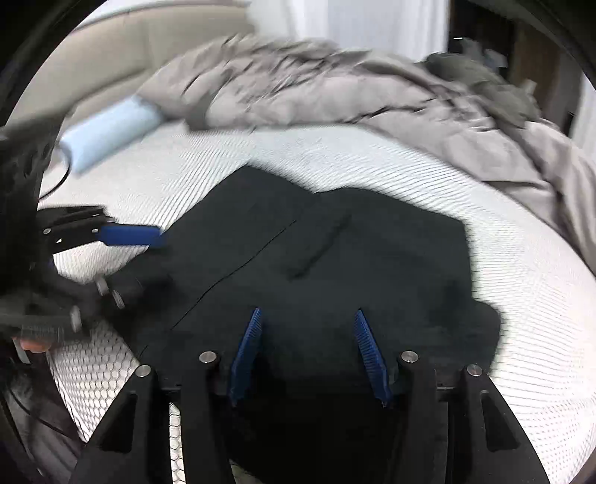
<question>What's nearer the camera in this picture, the surface at x=256, y=104 or the surface at x=447, y=210?</question>
<answer>the surface at x=447, y=210</answer>
<question>Quick one: depth of the rumpled grey comforter at x=335, y=89?</question>
<answer>17.4 in</answer>
<question>If I'm looking through this camera, how far away is the surface at x=390, y=91?</question>
<answer>16.4 in</answer>
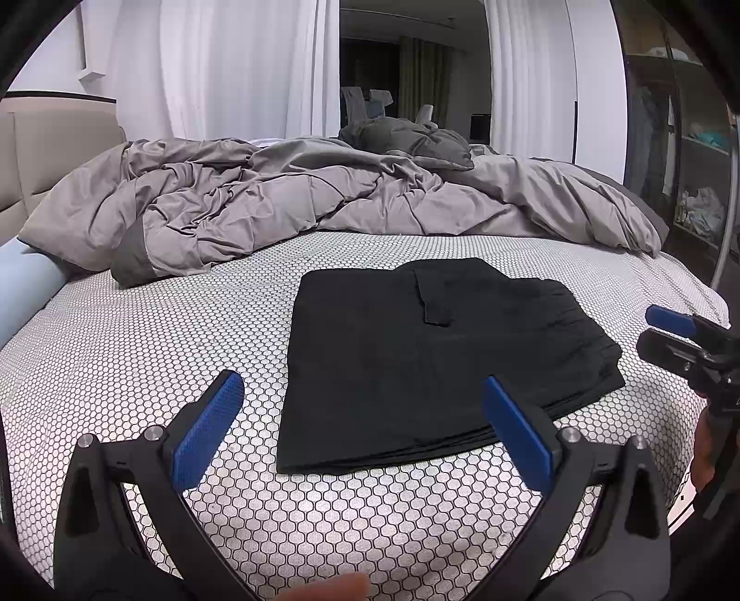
<question>What's nearer the camera in this picture, the crumpled grey duvet at x=299, y=209 or the surface at x=174, y=431?</question>
<answer>the surface at x=174, y=431</answer>
<question>Quick one: depth of the surface at x=157, y=177?</question>
<answer>23.4 in</answer>
<question>If I'm looking through this camera, how far away is the surface at x=224, y=176?</question>
<answer>27.3 in</answer>
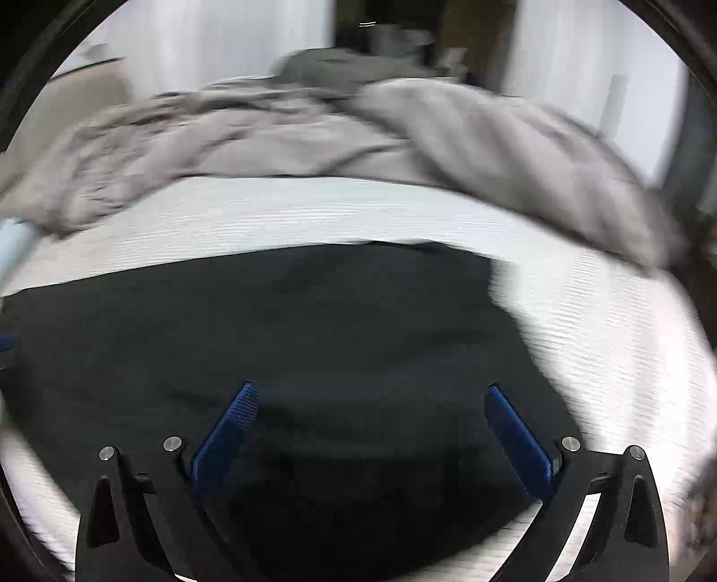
<question>What's nearer the camera in this picture, the bare mattress at x=314, y=209 or the surface at x=190, y=495?</question>
<answer>the surface at x=190, y=495</answer>
<question>Quick one: depth of the surface at x=591, y=347?</question>
<answer>8.2 in</answer>
<question>If I'm looking through this camera, how far away is the surface at x=498, y=178?</question>
<answer>15.2 in</answer>
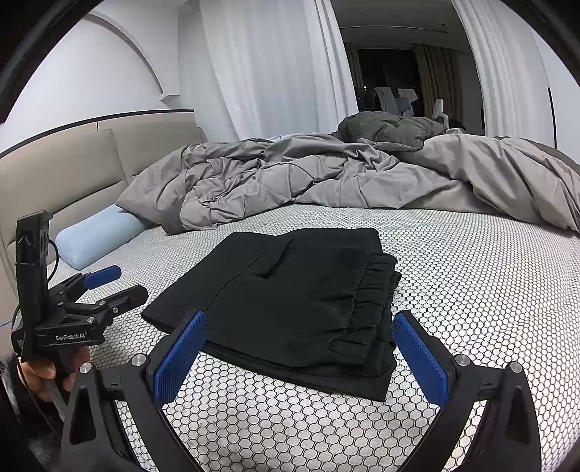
<question>What's nearer the camera in this picture, the surface at x=223, y=214 or the surface at x=207, y=137?</question>
<answer>the surface at x=223, y=214</answer>
<question>Quick one: depth of the surface at x=189, y=99?</question>
<answer>59.4 in</answer>
<question>If I'm looking through this camera, how far away is the surface at x=253, y=397?</question>
<answer>6.8 in</answer>
